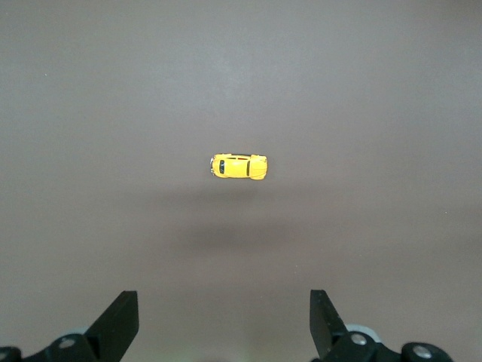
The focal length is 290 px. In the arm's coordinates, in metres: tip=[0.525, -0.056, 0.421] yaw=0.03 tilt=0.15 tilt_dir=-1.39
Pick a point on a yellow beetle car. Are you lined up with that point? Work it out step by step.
Yellow beetle car: pixel (227, 165)
Where the gripper would land: (232, 167)
Error right in the image ≈ -0.010 m
Error up in the image ≈ 0.004 m
Image right, in the arm's axes = (cos(yaw), sin(yaw)) = (cos(0.03), sin(0.03)) = (1.000, 0.030)
Image up, in the arm's axes = (-sin(yaw), cos(yaw)) = (-0.030, 1.000)
Move = error right * image right + error up * image up = -0.010 * (1.000, 0.030) + 0.004 * (-0.030, 1.000) = (-0.010, 0.004) m
Target = tip + move = (0.525, -0.056) + (-0.010, 0.004) = (0.515, -0.052) m
Distance to move = sqrt((-0.010)^2 + 0.004^2) = 0.011 m
Lined up (within 0.02 m)? 0.011 < 0.02, so yes
